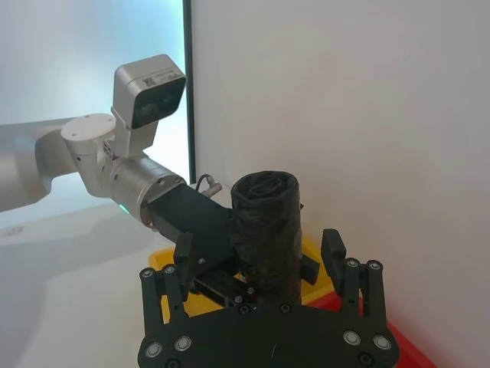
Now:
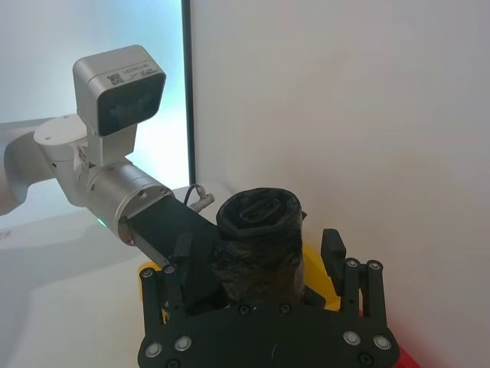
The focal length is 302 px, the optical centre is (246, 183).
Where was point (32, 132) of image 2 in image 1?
[58, 129]
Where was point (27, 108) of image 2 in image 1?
[37, 110]
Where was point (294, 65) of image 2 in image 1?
[290, 67]
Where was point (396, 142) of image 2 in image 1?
[382, 135]
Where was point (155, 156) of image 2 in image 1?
[158, 154]
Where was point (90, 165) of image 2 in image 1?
[114, 157]
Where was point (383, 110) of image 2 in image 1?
[371, 107]
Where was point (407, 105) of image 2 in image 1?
[391, 102]
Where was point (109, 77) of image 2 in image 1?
[144, 80]
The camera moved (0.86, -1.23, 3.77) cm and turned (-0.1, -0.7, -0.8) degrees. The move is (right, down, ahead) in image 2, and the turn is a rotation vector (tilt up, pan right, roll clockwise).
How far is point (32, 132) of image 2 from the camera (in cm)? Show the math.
In image 1: (58, 129)
Lens distortion: small
Without the rotation = (58, 129) rotated by (0.1, 0.7, 0.8) degrees = (64, 126)
Shift in x = 64 − 32 = 32 px
Pixels from centre = 64 − 246 = -182 px
Depth = (focal length × move right − pixels from centre × move ahead) ÷ shift = (302 × 0.86 − (-182) × 3.77) ÷ 32 = (259.72 − (-686.14)) ÷ 32 = 945.86 ÷ 32 = 29.6 cm
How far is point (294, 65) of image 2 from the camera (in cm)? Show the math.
In image 1: (290, 67)
Lens distortion: small
Without the rotation = (290, 67) rotated by (0.1, 0.7, 0.8) degrees = (295, 67)
Shift in y = 67 − 65 = 2 px, too small to triangulate
Depth ≈ 43.6 cm
